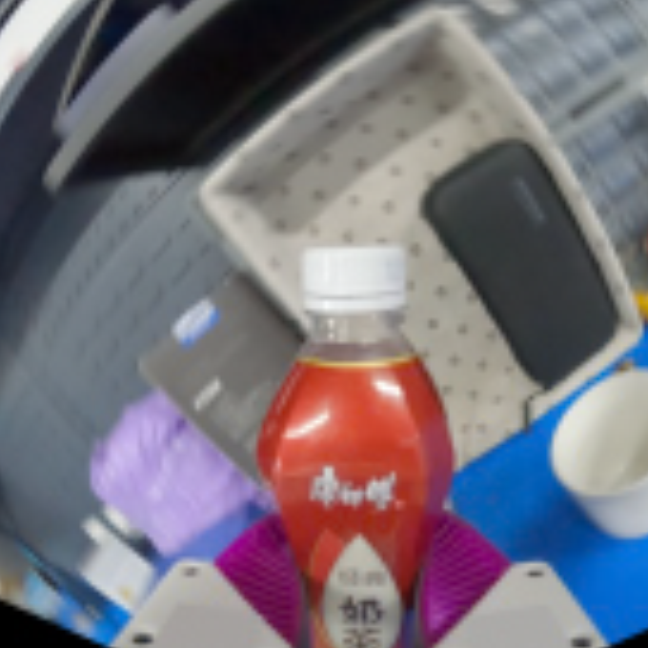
Q: i need the depth for the spot at 388,455
(Unit: millimetres)
A: 95
Q: Please compute the straight-line distance between the spot at 559,307 and the spot at 88,555. (Unit: millimetres)
A: 1356
Q: What's the range from the camera to the spot at 88,555? (Unit: millimetres)
A: 973
Q: Between the spot at 135,97 and the spot at 335,412, which is further from where the shot was taken?
A: spot at 135,97
Q: Is the spot at 559,307 more remote from the camera than the spot at 188,502? (yes/no)
A: no
Q: How far into the scene is the spot at 640,340, counting from the camera? (Unit: millimetres)
A: 316
